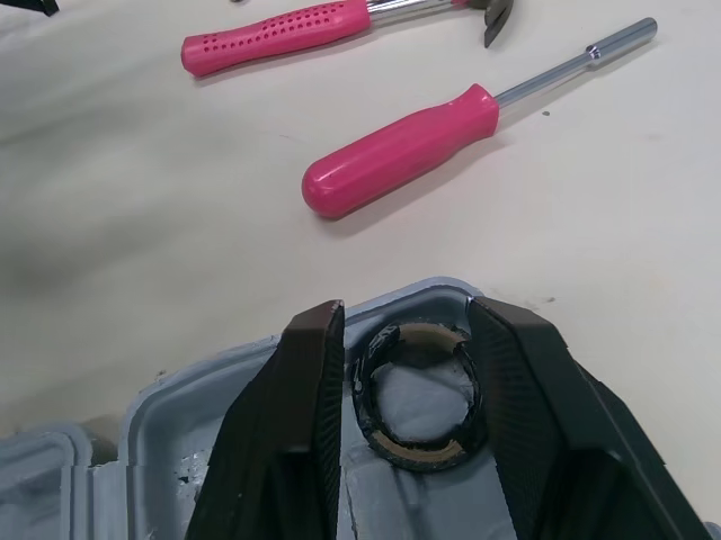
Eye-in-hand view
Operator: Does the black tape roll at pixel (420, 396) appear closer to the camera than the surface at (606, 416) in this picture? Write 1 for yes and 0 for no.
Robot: 0
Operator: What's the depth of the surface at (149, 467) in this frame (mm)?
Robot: Around 134 millimeters.
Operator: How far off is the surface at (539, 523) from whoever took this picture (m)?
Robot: Around 0.067 meters.
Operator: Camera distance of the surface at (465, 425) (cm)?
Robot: Around 12.9 centimeters.
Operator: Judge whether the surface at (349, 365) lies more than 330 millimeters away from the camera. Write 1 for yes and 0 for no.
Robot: 0
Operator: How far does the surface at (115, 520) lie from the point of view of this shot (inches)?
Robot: Around 5.0 inches.
